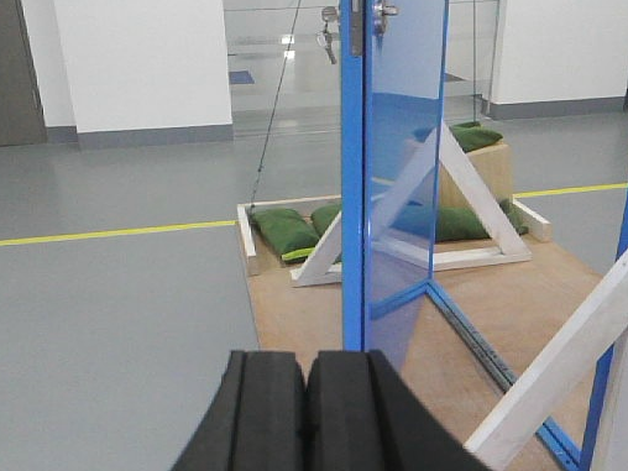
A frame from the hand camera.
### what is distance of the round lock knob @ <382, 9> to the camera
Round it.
0.9 m

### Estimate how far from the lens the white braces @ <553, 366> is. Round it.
1.0 m

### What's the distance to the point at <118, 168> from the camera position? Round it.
3.5 m

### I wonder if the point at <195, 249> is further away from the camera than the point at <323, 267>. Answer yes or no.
yes

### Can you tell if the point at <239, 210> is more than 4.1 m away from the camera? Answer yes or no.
no

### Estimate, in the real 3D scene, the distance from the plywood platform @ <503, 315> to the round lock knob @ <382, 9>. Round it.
1.2 m

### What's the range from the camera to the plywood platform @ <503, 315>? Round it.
1.9 m

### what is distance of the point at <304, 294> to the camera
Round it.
2.1 m

